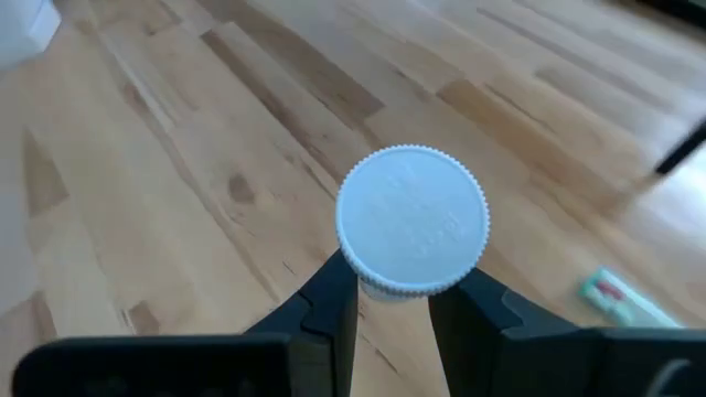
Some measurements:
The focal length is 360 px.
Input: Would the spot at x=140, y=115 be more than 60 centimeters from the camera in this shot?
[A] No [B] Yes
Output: A
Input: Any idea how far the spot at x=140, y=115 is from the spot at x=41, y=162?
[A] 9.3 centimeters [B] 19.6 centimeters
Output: A
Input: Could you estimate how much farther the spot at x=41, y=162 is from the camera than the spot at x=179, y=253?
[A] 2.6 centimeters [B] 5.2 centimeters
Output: B
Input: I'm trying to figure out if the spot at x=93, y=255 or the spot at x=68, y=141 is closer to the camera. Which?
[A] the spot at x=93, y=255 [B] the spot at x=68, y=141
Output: A
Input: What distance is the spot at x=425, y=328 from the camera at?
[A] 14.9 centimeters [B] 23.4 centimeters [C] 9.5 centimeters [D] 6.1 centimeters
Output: B
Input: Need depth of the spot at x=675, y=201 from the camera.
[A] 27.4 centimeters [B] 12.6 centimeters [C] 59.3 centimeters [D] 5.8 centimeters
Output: A
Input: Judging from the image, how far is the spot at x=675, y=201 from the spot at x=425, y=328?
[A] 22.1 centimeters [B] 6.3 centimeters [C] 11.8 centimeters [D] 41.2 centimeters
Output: A
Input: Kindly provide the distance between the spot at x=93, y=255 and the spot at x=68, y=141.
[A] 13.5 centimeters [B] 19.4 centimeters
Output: A
